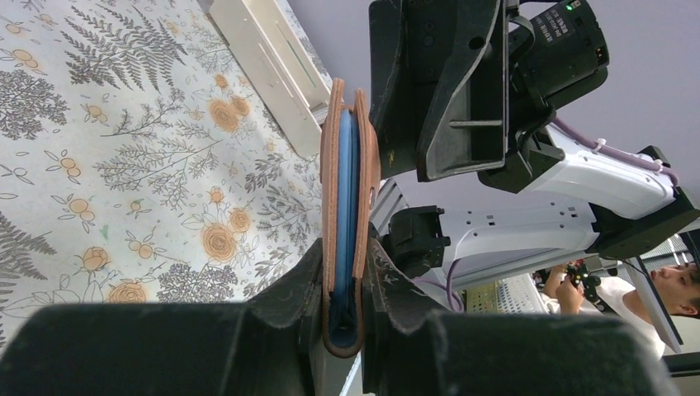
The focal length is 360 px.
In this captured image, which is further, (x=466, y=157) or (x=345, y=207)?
(x=466, y=157)

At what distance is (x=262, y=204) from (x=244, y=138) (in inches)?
3.66

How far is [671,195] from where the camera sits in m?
0.378

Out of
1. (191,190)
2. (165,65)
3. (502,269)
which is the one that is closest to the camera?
(191,190)

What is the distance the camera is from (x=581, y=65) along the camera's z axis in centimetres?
24.2

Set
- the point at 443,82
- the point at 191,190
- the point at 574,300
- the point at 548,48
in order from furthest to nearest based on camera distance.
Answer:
the point at 574,300 > the point at 191,190 > the point at 548,48 > the point at 443,82

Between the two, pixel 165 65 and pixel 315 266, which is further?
pixel 165 65

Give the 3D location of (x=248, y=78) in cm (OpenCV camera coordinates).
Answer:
(-15.1, -18.1, 52.0)

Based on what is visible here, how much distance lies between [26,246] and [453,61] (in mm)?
297

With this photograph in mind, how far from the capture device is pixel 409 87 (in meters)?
0.200

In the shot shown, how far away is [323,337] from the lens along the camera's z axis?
101 mm

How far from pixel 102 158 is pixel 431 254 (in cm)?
37.3

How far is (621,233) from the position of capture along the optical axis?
1.394ft

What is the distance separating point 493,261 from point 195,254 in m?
0.664

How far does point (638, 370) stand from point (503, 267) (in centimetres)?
83.4

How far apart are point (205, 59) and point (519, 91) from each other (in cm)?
38.5

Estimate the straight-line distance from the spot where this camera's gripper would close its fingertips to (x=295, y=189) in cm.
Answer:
37.3

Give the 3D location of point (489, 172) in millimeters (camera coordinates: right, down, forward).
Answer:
(121, -26, 313)

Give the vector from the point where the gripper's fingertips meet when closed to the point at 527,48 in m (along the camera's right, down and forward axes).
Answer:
(0.126, -0.127, 0.098)

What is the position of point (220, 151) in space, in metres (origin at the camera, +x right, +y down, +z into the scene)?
(-0.156, -0.060, 0.421)

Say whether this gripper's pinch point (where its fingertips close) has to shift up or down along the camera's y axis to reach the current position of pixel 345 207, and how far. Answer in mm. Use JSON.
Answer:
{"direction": "up", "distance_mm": 17}

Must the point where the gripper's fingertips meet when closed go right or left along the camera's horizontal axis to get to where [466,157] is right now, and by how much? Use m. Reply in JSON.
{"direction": "right", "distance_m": 0.063}

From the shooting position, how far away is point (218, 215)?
1.254ft

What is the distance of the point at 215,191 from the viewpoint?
39.2 cm

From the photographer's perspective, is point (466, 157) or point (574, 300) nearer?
point (466, 157)

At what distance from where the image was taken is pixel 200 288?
1.091 ft

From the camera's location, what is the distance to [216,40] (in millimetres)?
492
